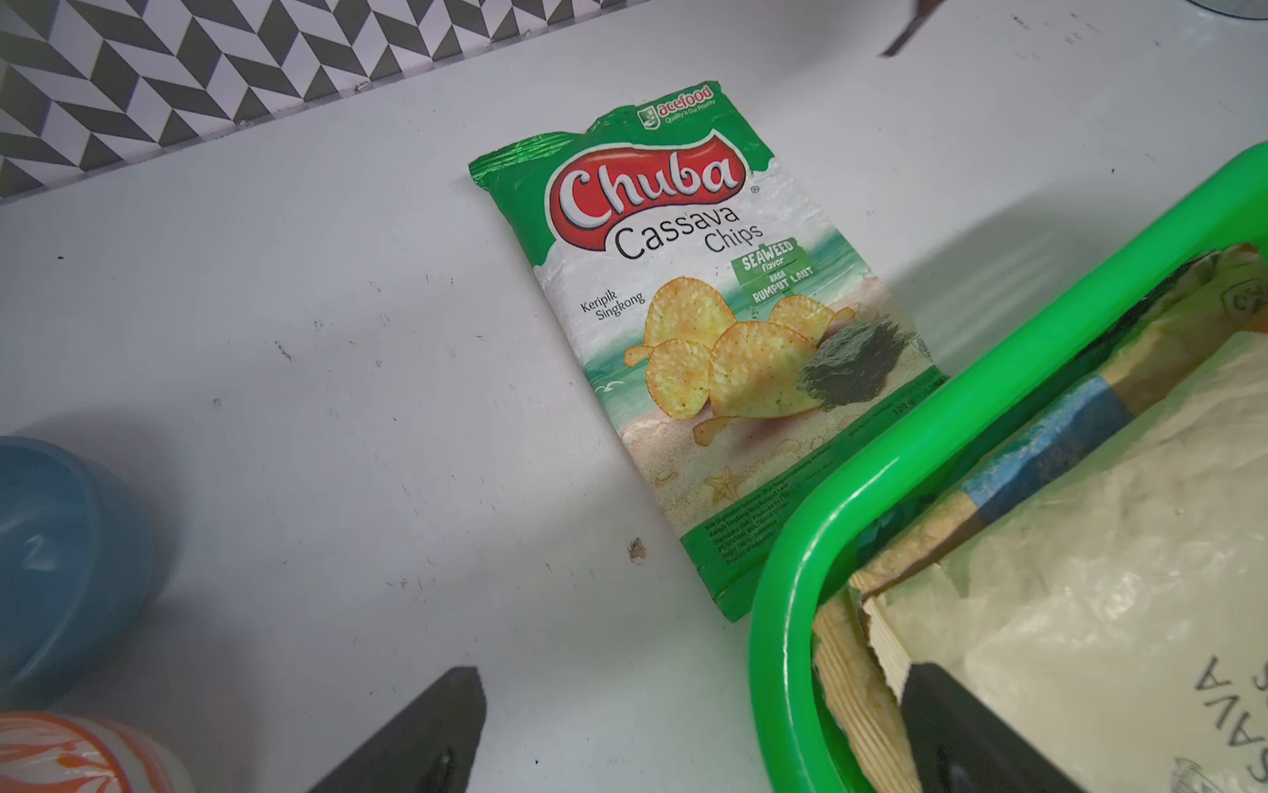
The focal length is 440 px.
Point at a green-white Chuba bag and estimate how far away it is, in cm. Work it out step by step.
Location: (720, 329)
Endpoints: (596, 395), (851, 246)
Size in pixels = √((851 − 596)² + (395 − 246)²) = 295 px
Real size ≈ 18.8 cm
Distance from the camera = focal length × real size / size in pixels = 440 × 18.8 / 295 = 28.0 cm
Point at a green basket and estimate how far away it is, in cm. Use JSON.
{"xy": [892, 466], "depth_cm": 15.3}
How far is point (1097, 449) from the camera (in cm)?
17.3
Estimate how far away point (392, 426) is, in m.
0.247
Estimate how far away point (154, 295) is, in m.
0.274
